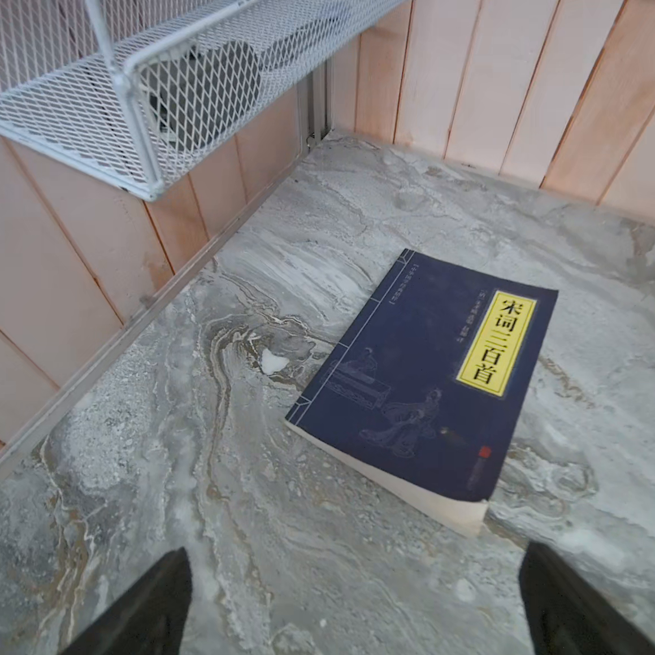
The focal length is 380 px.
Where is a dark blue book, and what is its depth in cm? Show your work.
Pixel: (428, 381)
Edges: (332, 350), (519, 416)
Apparent size = √((519 − 332)² + (416 − 350)²) = 198 px
Physical size ≈ 12.7 cm
Depth = focal length × physical size / apparent size = 380 × 12.7 / 198 = 24.4 cm
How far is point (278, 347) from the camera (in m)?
0.280
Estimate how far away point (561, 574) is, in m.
0.079
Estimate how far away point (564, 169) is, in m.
0.414
